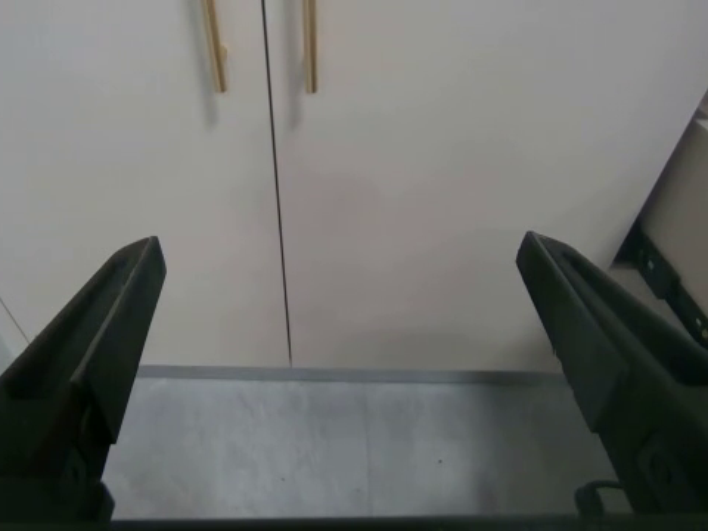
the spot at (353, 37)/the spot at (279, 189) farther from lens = spot at (279, 189)
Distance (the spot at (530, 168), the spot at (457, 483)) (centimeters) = 51.1
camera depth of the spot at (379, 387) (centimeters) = 87.8
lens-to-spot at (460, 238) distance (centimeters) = 59.7
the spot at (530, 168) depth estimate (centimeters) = 53.2
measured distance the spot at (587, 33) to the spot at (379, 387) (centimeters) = 63.0
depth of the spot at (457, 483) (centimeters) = 77.5
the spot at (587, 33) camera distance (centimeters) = 43.9
